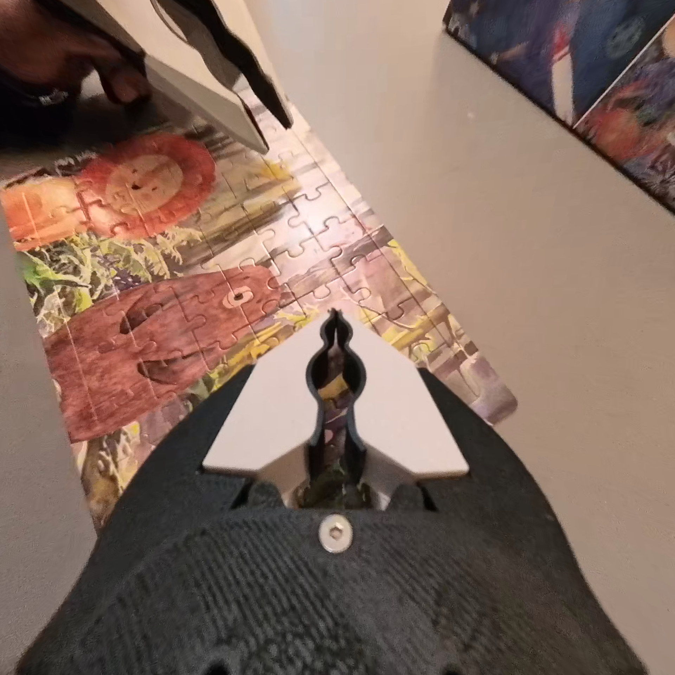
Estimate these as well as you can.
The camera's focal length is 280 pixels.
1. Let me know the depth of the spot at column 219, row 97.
15.1 centimeters
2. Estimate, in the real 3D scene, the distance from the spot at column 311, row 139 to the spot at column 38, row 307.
21.2 centimeters
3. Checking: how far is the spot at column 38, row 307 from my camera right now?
17.2 centimeters
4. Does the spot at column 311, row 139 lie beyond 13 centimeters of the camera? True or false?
true
